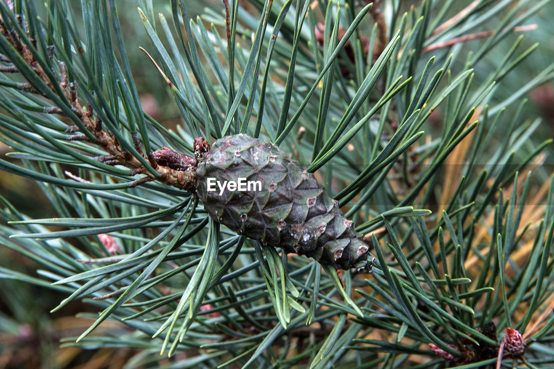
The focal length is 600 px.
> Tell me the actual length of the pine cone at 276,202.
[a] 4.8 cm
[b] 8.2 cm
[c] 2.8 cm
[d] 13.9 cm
[a]
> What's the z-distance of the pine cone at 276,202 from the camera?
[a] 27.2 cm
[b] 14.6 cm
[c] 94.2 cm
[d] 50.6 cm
[b]
